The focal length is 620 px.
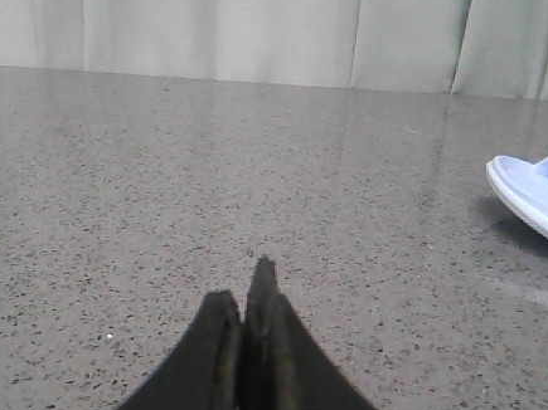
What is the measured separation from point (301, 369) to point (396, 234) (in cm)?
28.9

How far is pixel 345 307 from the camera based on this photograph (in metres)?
0.295

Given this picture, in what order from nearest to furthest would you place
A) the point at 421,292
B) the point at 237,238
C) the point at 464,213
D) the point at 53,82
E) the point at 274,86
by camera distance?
the point at 421,292, the point at 237,238, the point at 464,213, the point at 53,82, the point at 274,86

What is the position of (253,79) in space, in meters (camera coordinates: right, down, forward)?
(-0.024, -0.148, 0.729)

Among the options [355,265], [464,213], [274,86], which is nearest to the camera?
[355,265]

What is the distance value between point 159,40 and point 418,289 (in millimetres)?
505

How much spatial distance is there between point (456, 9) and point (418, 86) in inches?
3.57

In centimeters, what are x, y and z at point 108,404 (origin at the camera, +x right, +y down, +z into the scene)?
(-6.0, 7.3, 22.6)

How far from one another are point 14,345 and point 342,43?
543 millimetres

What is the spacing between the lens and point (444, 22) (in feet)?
2.263

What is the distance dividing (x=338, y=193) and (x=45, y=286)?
0.684ft

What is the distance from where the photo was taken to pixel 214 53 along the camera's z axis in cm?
71.9

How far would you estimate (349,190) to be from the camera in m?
0.434

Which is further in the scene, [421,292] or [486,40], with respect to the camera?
[486,40]

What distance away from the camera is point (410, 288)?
0.316m

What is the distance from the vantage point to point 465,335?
0.281 metres

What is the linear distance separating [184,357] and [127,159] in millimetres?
390

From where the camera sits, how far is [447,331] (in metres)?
0.283

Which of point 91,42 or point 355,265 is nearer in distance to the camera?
point 355,265

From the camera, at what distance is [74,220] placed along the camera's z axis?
0.364m

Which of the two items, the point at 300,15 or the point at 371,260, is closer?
the point at 371,260

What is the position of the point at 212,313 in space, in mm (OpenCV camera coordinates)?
(-11, 20, 113)

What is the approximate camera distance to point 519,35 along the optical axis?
0.694 meters
